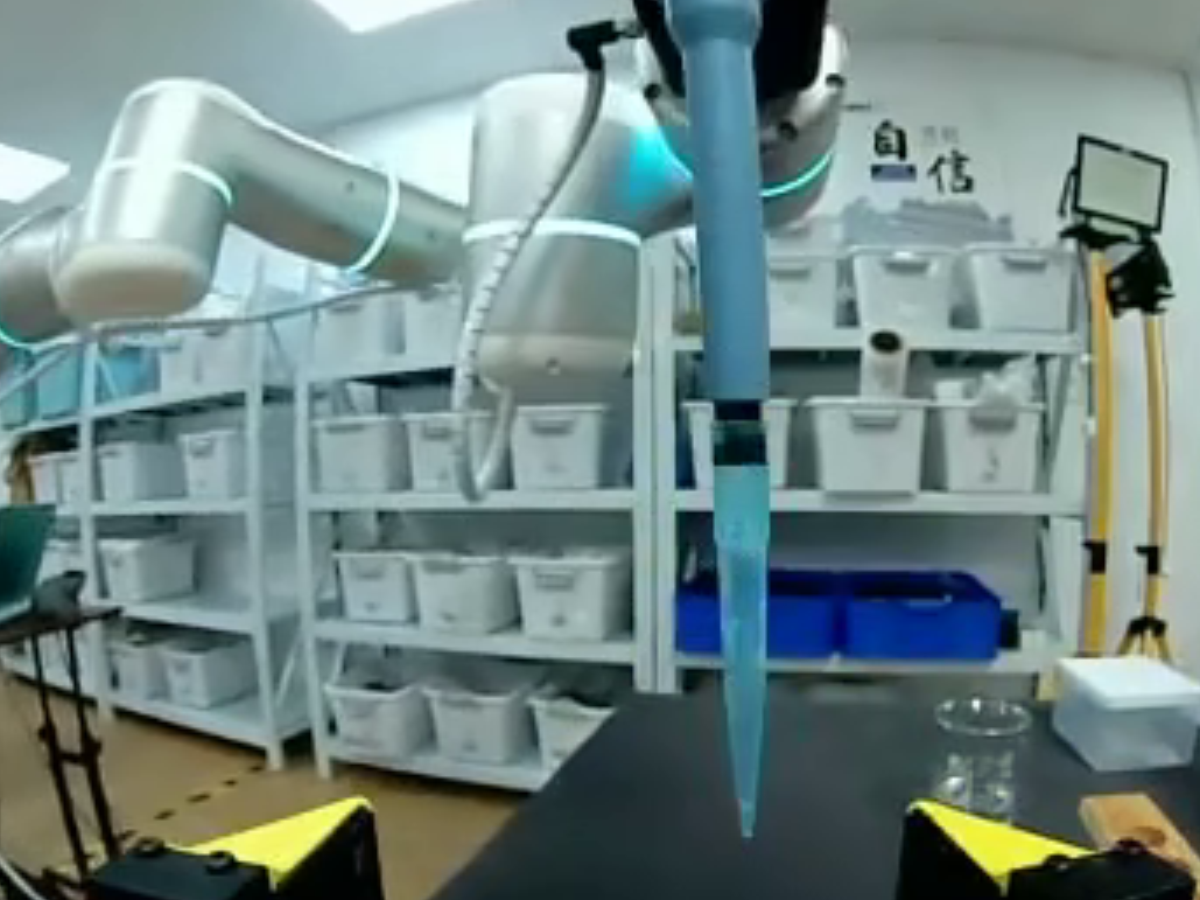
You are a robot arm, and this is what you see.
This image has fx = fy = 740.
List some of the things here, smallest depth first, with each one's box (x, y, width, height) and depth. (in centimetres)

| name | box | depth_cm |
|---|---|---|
| white storage bin | [959, 245, 115, 88] | 166.5 |
| white storage bin | [934, 403, 109, 91] | 171.8 |
| white storage bin | [805, 399, 126, 95] | 173.8 |
| blue storage bin | [843, 571, 175, 91] | 175.9 |
| white storage bin | [850, 249, 105, 84] | 178.6 |
| blue storage bin | [675, 567, 165, 91] | 182.3 |
| white storage bin | [686, 399, 108, 91] | 188.2 |
| white storage bin | [511, 550, 119, 91] | 201.4 |
| white storage bin | [511, 406, 94, 84] | 203.5 |
| white storage bin | [409, 553, 109, 81] | 212.5 |
| white storage bin | [402, 410, 109, 84] | 214.4 |
| white storage bin | [427, 686, 108, 81] | 217.0 |
| white storage bin | [315, 413, 91, 81] | 218.6 |
| white storage bin | [325, 683, 109, 77] | 218.7 |
| white storage bin | [336, 550, 80, 77] | 226.6 |
| white storage bin | [178, 427, 70, 74] | 230.8 |
| white storage bin | [98, 438, 87, 63] | 248.8 |
| white storage bin | [98, 536, 98, 66] | 250.6 |
| white storage bin | [161, 634, 94, 73] | 253.4 |

